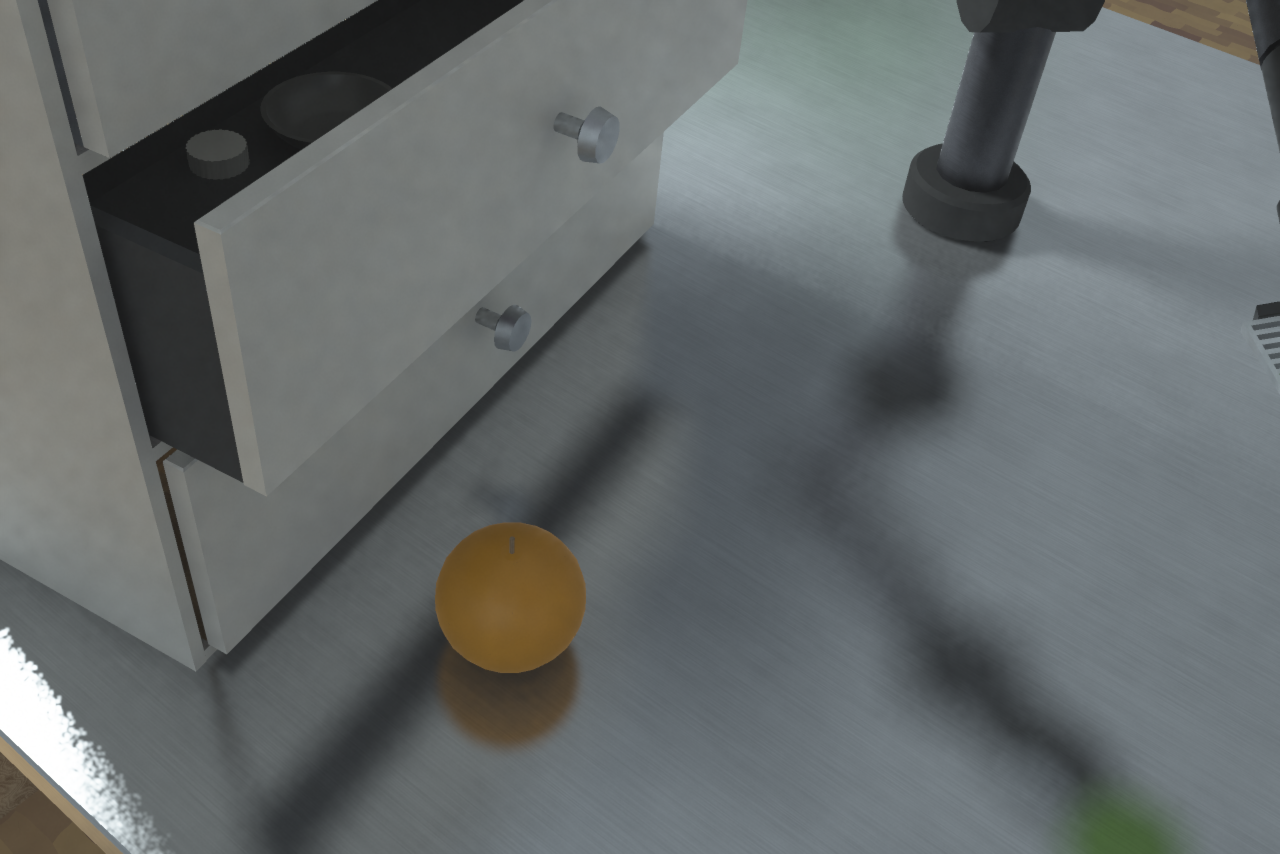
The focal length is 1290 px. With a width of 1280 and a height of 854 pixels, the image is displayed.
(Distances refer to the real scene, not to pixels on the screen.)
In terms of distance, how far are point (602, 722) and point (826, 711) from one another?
117mm

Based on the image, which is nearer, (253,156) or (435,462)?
(253,156)

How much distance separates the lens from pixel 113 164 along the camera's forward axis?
673mm

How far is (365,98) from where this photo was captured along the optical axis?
29.29 inches

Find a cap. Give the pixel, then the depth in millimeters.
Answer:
(217,154), 690 millimeters

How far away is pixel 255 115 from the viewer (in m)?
0.741

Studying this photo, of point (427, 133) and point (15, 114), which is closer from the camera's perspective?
point (15, 114)

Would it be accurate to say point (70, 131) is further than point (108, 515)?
No

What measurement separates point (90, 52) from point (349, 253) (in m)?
0.127

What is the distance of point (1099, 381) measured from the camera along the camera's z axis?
34.51 inches

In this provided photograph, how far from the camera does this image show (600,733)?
2.118ft

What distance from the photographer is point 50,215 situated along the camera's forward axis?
0.467 meters

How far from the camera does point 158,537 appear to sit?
1.907ft

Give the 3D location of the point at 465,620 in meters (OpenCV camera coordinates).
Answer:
(-0.085, 0.094, 0.626)

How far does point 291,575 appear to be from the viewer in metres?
0.677

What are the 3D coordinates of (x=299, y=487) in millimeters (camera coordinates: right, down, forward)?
(-172, 31, 649)

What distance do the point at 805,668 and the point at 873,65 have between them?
68.2 cm

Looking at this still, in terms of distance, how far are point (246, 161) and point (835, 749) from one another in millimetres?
442
